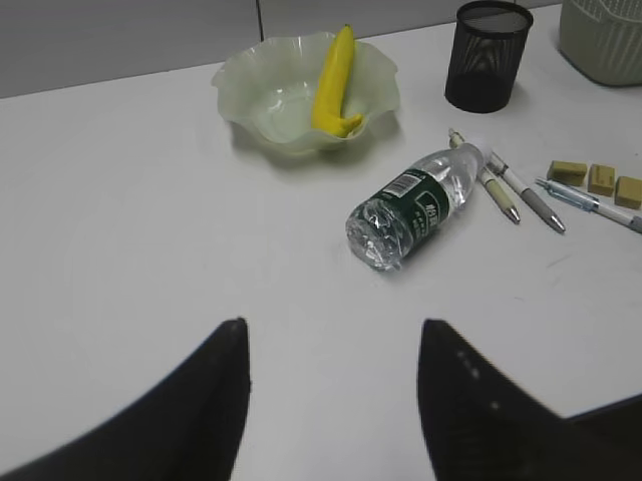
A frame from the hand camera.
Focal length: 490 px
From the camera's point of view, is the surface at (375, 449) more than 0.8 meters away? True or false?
false

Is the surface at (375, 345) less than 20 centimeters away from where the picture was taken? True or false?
false

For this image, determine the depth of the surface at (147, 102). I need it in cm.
63.3 centimeters

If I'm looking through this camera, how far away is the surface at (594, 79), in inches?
24.9 inches

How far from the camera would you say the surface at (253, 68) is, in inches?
23.9 inches

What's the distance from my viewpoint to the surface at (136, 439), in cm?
7.0 centimeters

